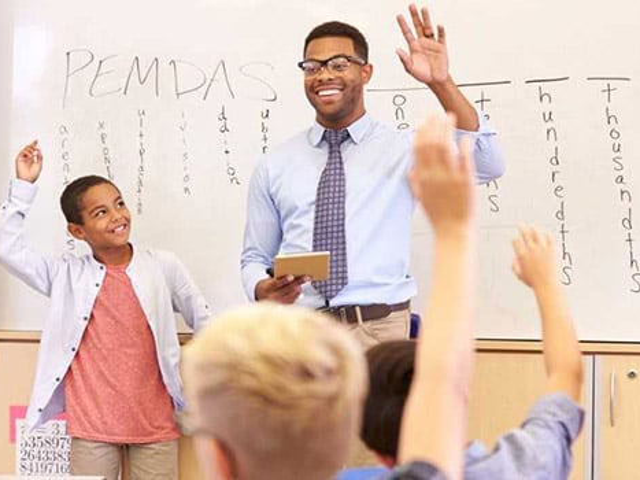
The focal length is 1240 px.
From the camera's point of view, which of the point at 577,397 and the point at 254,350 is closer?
the point at 254,350

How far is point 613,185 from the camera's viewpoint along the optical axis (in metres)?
3.64

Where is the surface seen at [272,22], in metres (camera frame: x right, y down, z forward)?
(-0.15, -0.67, 3.80)

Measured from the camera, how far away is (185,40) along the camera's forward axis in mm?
3854

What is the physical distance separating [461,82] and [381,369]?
2169 mm

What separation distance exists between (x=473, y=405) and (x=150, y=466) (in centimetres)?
98

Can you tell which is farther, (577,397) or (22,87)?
(22,87)

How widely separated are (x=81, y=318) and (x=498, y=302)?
124 centimetres

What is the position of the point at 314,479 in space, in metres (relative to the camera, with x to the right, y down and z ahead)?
(-0.01, 0.22, 1.16)

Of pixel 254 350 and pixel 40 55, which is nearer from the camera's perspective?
pixel 254 350

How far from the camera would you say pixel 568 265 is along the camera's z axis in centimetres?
367

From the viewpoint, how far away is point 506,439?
1.54m

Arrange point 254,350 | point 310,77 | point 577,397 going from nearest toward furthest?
1. point 254,350
2. point 577,397
3. point 310,77

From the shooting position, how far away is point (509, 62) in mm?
3680

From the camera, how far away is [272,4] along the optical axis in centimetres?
381

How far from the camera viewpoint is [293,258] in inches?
126

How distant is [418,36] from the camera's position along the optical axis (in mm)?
3266

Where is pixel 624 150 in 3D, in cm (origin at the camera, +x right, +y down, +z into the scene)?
(87, -26, 363)

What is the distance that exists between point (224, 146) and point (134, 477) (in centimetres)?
105

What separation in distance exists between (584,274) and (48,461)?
1749 mm

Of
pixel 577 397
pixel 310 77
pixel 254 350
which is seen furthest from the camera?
pixel 310 77

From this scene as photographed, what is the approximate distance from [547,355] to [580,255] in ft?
6.70

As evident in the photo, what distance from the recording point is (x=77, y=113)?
390 cm
